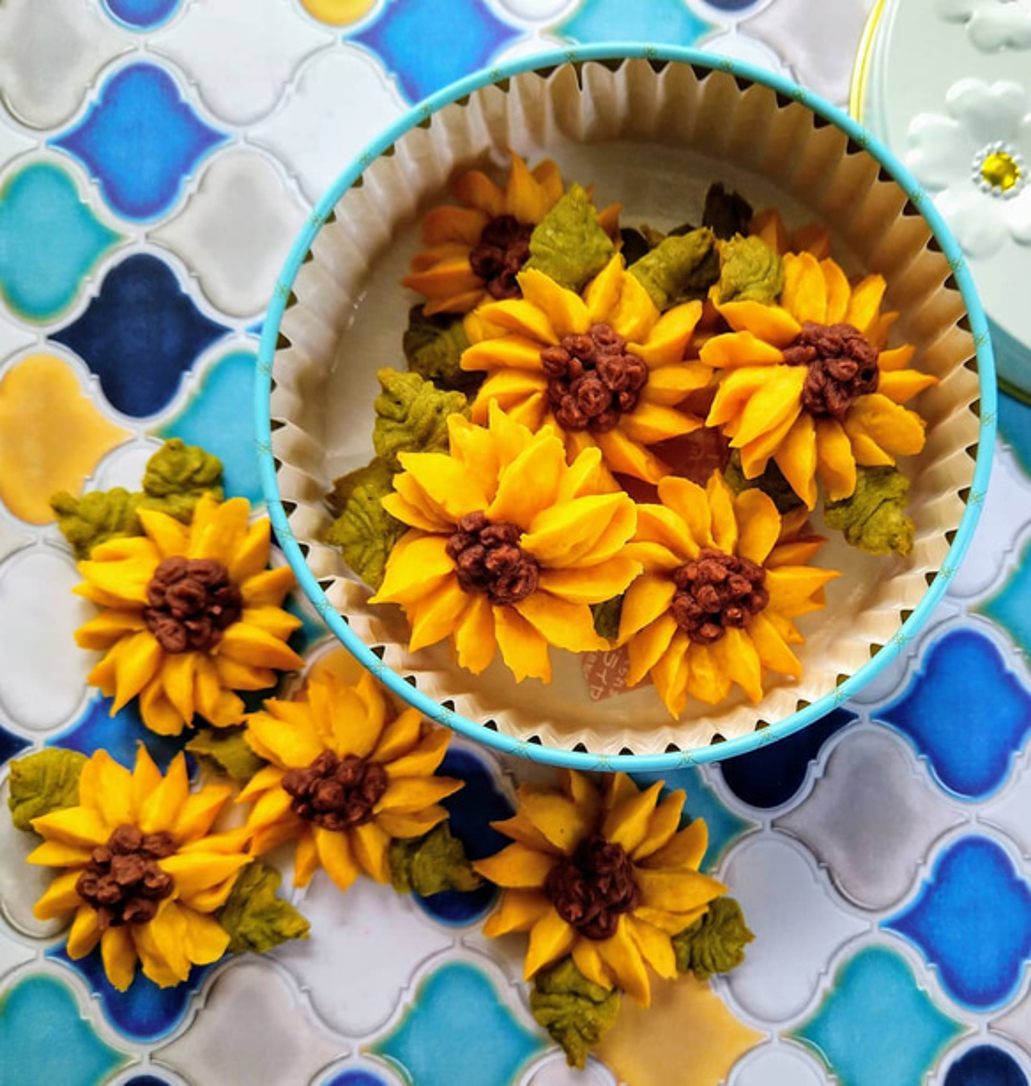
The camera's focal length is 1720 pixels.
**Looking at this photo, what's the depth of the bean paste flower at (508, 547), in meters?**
0.384 m

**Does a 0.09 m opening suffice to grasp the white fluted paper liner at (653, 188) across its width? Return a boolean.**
false

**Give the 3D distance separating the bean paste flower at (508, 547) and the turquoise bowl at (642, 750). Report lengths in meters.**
0.072 m

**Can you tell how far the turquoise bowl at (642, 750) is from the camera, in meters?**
0.423 m

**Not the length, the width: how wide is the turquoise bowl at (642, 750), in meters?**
0.176 m

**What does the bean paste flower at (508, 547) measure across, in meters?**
0.061 m

